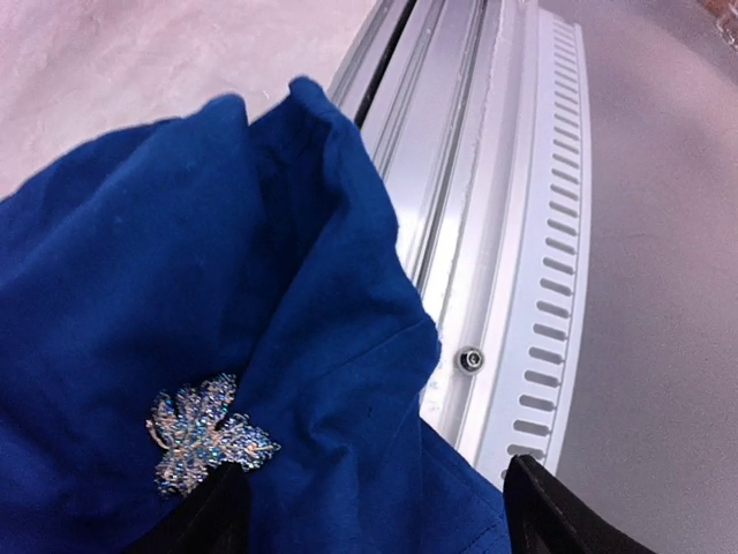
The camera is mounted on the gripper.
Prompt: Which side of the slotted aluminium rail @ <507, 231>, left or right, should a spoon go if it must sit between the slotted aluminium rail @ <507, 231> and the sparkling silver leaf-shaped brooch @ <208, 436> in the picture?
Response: left

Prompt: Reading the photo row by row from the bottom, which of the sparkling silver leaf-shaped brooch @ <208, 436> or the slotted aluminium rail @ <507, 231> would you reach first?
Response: the sparkling silver leaf-shaped brooch

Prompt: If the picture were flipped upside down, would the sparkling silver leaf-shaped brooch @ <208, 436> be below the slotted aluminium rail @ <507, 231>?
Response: no

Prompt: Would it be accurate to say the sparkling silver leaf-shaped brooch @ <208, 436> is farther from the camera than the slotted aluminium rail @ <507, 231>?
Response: no

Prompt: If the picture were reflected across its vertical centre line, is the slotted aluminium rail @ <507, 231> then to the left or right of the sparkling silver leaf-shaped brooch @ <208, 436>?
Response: left

